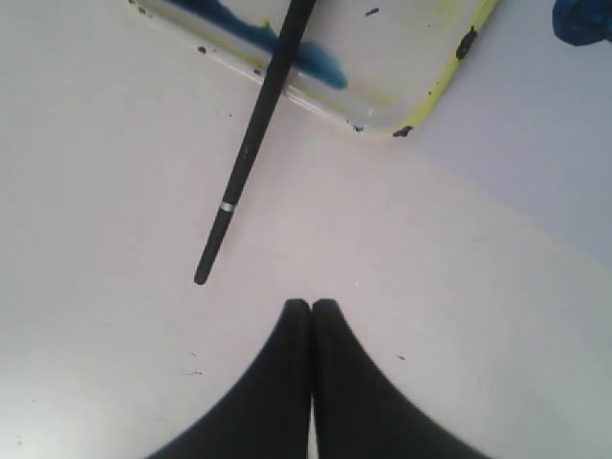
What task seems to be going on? Possibly picking up the black stick.
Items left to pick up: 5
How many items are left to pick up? There are 5 items left to pick up.
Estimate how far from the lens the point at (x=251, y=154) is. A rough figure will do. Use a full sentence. The camera is separated from the point at (x=251, y=154) by 27 centimeters.
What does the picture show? A thin black stick lies across the edge of a white tray with blue and yellow stains on a pale surface, with a dark pointed gripper at the bottom and part of a blue object at the top right.
